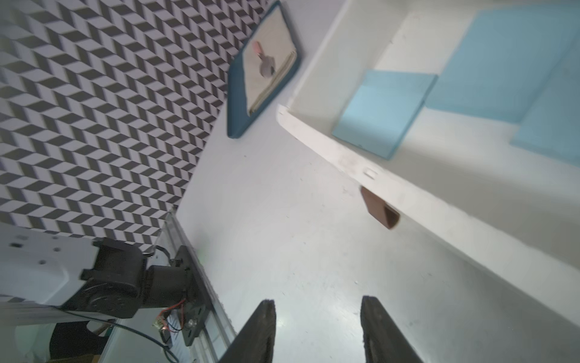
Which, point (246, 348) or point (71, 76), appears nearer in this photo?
point (246, 348)

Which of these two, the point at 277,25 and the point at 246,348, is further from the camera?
the point at 277,25

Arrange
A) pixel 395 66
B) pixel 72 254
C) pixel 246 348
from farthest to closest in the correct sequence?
1. pixel 72 254
2. pixel 395 66
3. pixel 246 348

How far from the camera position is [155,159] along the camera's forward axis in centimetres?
53.7

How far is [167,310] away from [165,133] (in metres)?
0.407

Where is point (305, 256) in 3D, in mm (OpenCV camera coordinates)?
(2, 67, 219)

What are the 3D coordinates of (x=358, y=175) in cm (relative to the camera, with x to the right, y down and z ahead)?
(3.3, -0.8, 12.4)

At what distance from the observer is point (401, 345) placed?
0.204 feet

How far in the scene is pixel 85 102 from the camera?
1.416 ft

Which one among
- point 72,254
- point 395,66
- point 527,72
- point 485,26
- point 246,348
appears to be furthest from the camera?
point 72,254

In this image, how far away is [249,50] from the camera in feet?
1.654

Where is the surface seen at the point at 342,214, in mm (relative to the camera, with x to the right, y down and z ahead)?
(39, 24, 205)

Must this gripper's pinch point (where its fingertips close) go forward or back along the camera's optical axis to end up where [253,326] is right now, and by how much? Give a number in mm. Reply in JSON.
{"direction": "back", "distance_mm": 24}

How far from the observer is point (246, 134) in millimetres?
403

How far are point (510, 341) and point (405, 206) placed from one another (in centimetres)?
9.6

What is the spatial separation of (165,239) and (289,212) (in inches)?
17.10

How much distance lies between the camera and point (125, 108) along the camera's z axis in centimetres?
47.4

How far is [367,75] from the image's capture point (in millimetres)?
226

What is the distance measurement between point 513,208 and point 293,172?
210mm

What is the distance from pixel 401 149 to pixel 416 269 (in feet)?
0.313

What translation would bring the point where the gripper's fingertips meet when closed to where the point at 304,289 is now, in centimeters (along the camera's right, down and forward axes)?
(-0.1, 4.5, 11.3)

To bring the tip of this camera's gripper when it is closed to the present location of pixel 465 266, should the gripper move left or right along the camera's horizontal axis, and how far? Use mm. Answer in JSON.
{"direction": "right", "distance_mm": 106}

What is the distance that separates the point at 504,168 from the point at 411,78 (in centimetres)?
10.8

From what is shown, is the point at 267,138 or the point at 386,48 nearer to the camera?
the point at 386,48

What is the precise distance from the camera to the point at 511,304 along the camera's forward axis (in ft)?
0.380

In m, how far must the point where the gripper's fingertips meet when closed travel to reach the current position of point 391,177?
0.076

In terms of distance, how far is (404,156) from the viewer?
0.180 m
